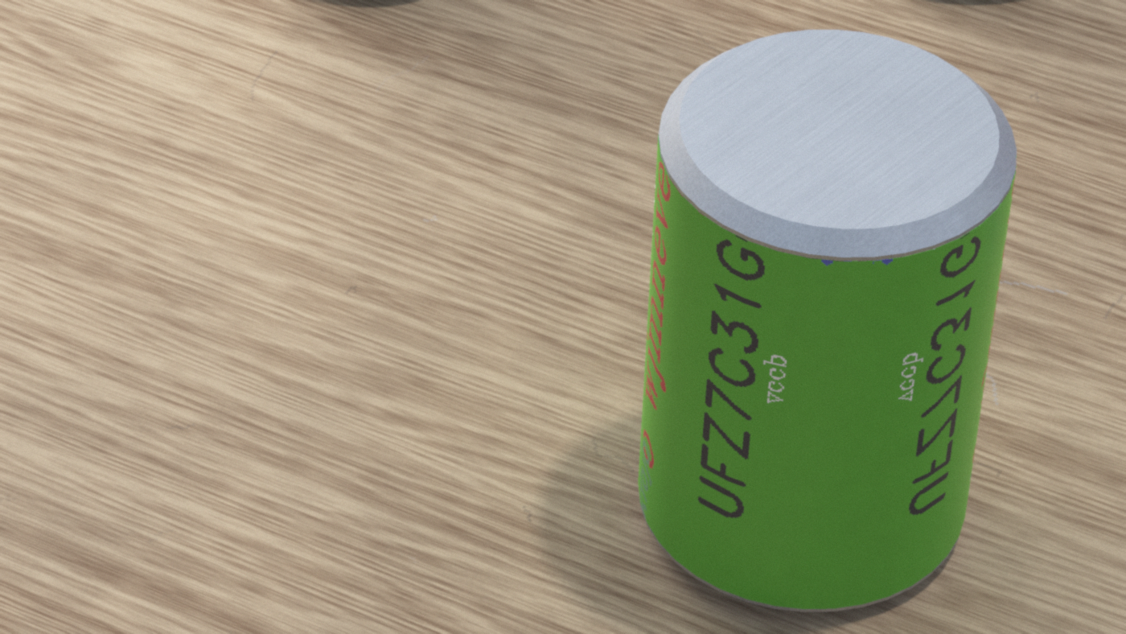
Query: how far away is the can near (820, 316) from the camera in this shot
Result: Approx. 69.5 cm.
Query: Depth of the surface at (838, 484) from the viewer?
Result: Approx. 72.6 cm.
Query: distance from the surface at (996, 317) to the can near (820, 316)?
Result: Approx. 14.7 cm.
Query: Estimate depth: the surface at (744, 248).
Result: Approx. 69.0 cm.
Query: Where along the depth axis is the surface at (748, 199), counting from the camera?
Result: Approx. 69.0 cm.
